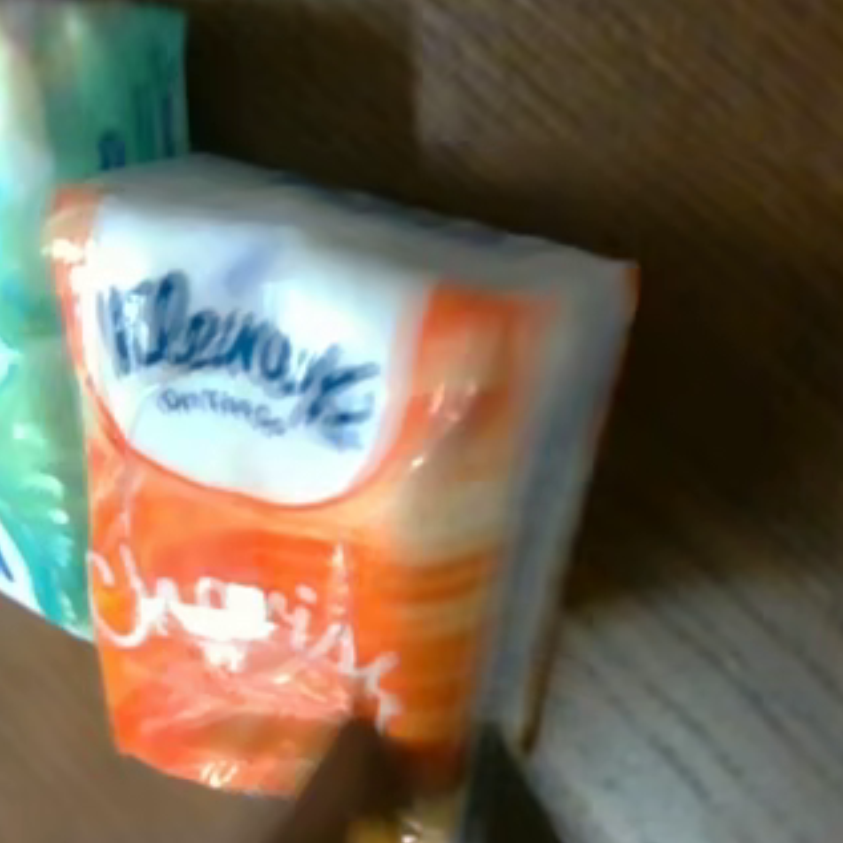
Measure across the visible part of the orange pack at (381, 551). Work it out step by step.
Real size ~ 5.0 cm
Opposite edges: (90, 476), (553, 596)
Apparent size = sqrt((553 - 90)**2 + (596 - 476)**2) = 478 px
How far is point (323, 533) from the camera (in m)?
0.079
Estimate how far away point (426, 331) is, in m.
0.069
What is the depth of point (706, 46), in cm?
8.0
